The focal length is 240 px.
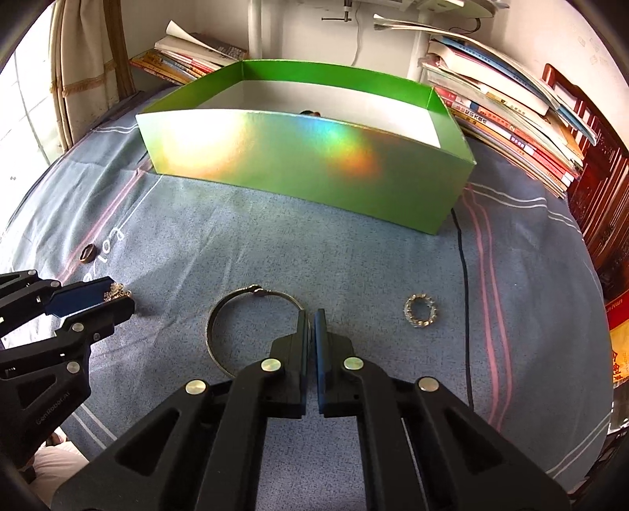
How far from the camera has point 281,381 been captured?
0.239 ft

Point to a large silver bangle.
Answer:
(220, 314)

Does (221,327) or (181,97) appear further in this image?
(181,97)

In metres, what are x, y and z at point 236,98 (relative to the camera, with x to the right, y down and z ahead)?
(-0.107, -0.226, 0.284)

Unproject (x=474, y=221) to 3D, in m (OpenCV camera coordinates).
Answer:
(0.148, -0.031, 0.182)

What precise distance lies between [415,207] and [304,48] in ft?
1.705

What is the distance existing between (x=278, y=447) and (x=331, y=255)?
0.401 feet

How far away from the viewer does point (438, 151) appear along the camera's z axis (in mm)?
118

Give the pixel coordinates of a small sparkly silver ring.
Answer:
(418, 310)

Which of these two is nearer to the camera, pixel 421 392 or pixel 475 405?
pixel 421 392

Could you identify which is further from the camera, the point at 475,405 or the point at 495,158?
the point at 495,158

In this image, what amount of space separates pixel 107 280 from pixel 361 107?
0.338 meters

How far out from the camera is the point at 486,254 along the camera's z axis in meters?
0.165

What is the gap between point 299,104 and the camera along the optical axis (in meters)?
0.297

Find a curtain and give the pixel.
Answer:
(86, 59)

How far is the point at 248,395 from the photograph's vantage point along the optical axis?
6.1 cm

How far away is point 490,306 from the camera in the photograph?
141 millimetres

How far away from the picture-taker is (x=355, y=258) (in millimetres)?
160

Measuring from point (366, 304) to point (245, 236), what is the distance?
3.73 inches

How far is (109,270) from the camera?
0.144m
